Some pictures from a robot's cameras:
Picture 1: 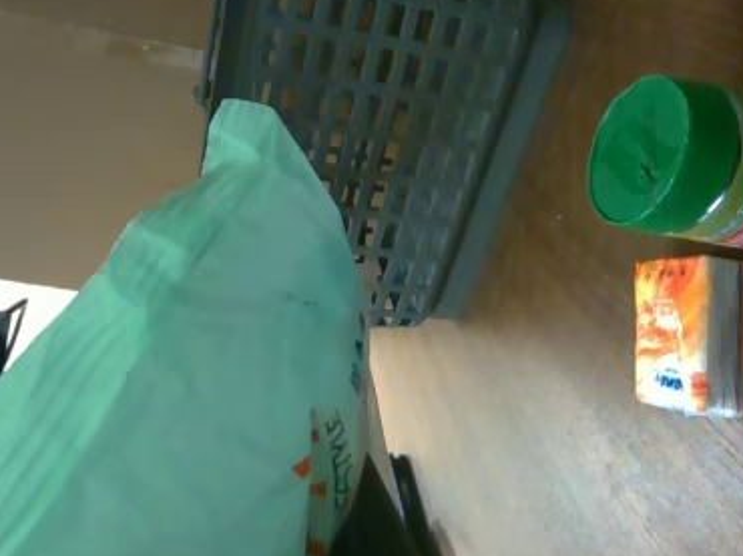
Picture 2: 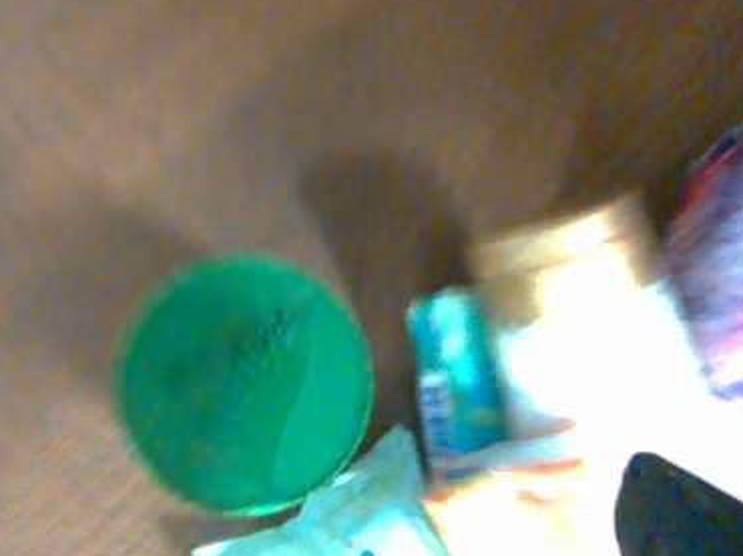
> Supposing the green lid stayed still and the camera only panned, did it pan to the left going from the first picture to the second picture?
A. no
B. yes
A
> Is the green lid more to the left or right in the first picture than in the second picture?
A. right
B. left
A
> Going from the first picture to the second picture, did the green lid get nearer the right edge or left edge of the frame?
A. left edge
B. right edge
A
